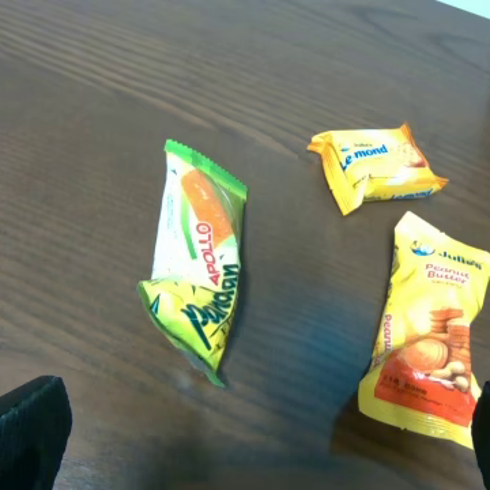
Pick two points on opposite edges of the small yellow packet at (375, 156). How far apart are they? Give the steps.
Physical span ≈ 4.9 cm
Edges: (369, 130), (386, 199)
Span in the image = √((386 − 369)² + (199 − 130)²) = 71 px
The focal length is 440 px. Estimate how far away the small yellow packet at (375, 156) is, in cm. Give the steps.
Depth = focal length × physical span / span in the image = 440 × 4.9 / 71 = 30.4 cm
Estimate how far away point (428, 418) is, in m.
0.196
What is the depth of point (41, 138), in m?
0.272
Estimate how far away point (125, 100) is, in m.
0.308
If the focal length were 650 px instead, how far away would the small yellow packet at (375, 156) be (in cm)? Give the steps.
Depth = focal length × physical span / span in the image = 650 × 4.9 / 71 = 44.9 cm
